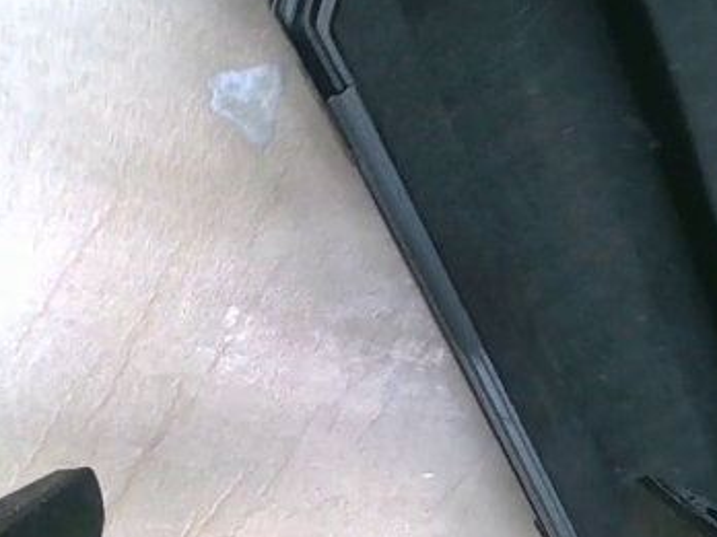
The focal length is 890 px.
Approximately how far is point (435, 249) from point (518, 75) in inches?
1.46

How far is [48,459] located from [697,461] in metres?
0.161

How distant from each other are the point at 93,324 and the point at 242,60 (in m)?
0.071

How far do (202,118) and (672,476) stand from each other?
14.0cm

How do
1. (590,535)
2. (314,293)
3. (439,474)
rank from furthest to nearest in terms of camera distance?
(439,474) → (314,293) → (590,535)

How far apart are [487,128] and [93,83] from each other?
0.283 feet

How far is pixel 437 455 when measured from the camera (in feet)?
0.789

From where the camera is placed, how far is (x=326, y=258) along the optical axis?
21.8cm

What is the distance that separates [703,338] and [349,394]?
0.089 m

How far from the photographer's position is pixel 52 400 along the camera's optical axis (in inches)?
8.62

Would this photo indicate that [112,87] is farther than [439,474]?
No

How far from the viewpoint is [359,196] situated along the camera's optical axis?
8.42 inches

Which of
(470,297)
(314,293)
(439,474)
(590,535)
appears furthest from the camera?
(439,474)

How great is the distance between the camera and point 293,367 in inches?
8.88

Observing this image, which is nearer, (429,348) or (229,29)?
(229,29)

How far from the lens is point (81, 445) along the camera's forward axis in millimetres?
224

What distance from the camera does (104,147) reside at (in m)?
0.202

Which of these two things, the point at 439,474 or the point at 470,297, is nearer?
the point at 470,297

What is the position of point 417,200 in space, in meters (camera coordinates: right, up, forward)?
(0.011, 0.012, 0.161)

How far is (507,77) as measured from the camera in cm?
17.0

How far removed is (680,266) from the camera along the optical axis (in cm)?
19.1

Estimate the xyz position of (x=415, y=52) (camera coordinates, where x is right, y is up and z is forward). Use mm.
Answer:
(10, 36, 154)

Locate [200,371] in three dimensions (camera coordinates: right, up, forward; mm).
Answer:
(-39, -26, 222)
